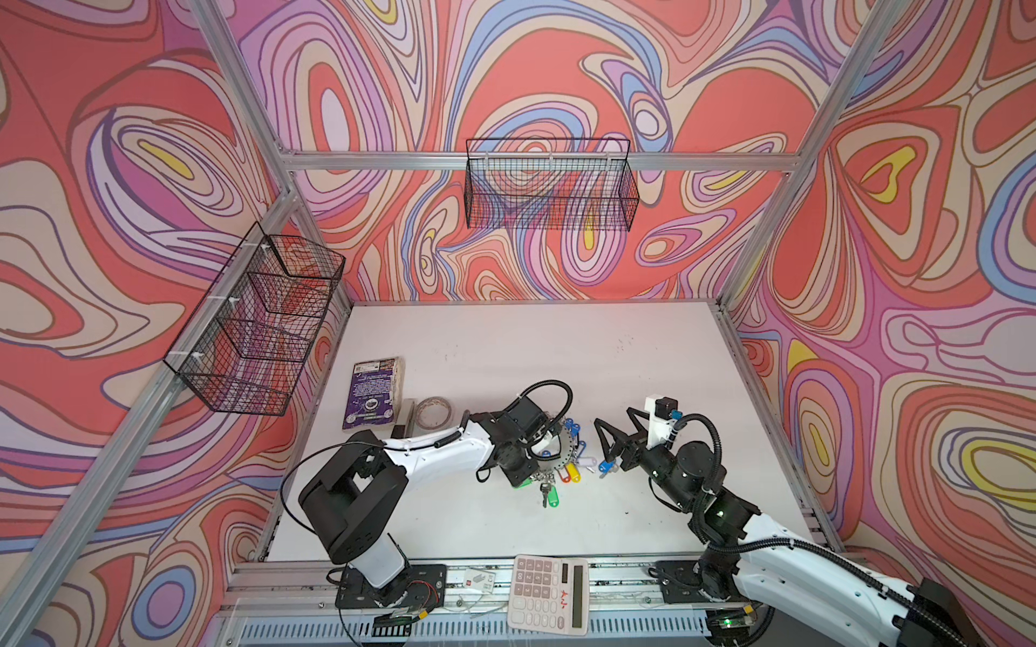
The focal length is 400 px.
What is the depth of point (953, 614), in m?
0.44
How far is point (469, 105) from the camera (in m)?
0.86
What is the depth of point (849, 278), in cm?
80.9
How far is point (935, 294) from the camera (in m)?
0.64
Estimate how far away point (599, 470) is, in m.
0.90
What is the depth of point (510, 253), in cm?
115.8
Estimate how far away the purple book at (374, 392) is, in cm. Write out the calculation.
Actual span ≈ 14.0 cm
Opposite edges: (348, 391), (401, 394)
Apparent span = √((401 - 348)² + (394 - 391)²) = 53 px
Depth = focal length × actual span / apparent span = 400 × 14.0 / 53 = 105.7 cm
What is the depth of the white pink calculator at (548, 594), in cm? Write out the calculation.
Actual span ≈ 15.0 cm
Opposite edges: (507, 592), (589, 597)
Apparent span = √((589 - 507)² + (597 - 592)²) = 82 px
Depth = focal length × actual span / apparent span = 400 × 15.0 / 82 = 73.2 cm
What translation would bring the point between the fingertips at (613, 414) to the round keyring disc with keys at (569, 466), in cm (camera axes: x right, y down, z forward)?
-7.3, 13.9, 11.6
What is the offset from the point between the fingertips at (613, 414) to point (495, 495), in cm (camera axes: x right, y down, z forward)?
-24.0, 18.9, 7.7
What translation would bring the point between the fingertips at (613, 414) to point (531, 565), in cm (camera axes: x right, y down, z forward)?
-16.3, 28.4, -2.4
